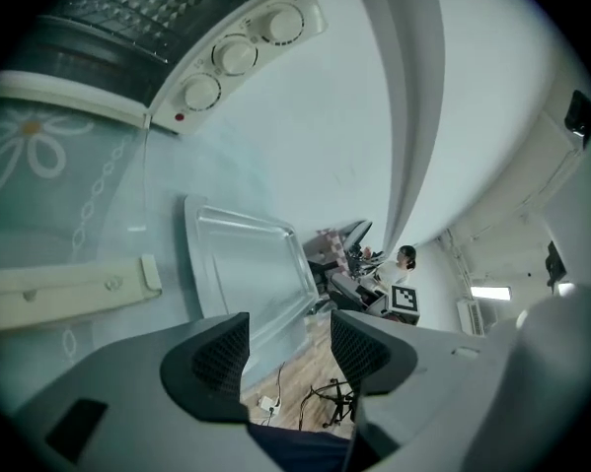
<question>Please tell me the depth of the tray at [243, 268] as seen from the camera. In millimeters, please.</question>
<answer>Approx. 224 millimeters</answer>
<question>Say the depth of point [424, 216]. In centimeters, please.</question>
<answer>Approx. 134.0 centimeters</answer>
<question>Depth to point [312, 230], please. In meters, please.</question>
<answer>Approx. 1.375 meters</answer>
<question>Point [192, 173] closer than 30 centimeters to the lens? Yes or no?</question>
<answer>Yes</answer>
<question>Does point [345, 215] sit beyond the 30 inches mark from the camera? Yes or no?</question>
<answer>Yes</answer>
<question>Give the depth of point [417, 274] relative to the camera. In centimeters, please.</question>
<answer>Approx. 312.2 centimeters</answer>
